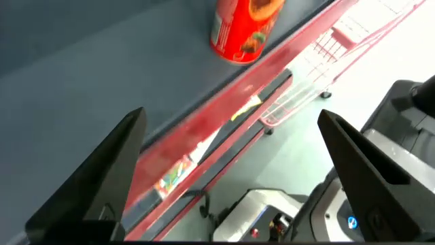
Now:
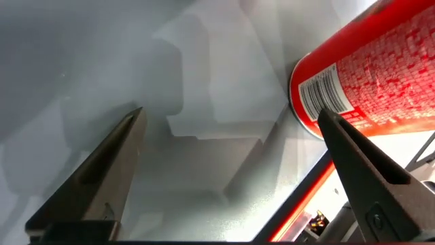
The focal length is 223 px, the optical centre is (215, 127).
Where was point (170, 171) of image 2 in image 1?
[153, 64]
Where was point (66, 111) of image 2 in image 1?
[100, 36]
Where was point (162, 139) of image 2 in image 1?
[149, 50]
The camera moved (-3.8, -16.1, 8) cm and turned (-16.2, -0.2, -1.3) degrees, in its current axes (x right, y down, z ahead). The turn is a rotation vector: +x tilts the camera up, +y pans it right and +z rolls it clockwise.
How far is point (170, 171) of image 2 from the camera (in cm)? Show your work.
In image 1: (153, 64)
Lens distortion: small
Corrected for the turn = (153, 64) rotated by (16.2, 0.2, 1.3) degrees = (148, -14)
Parallax in y = -14 - 171 = -185 px
Pixels from centre = -14 - 127 = -141 px
Depth = (focal length * move down - pixels from centre * move ahead) / parallax = (223 * (-16.1) - (-141) * 8) / (-185) = (-3590.3 - (-1128)) / (-185) = -2462.3 / (-185) = 13.3 cm
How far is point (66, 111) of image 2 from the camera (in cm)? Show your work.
In image 1: (100, 36)
Lens distortion: small
Corrected for the turn = (100, 36) rotated by (16.2, 0.2, 1.3) degrees = (83, -53)
Parallax in y = -53 - 111 = -164 px
Pixels from centre = -53 - 127 = -180 px
Depth = (focal length * move down - pixels from centre * move ahead) / parallax = (223 * (-16.1) - (-180) * 8) / (-164) = (-3590.3 - (-1440)) / (-164) = -2150.3 / (-164) = 13.1 cm
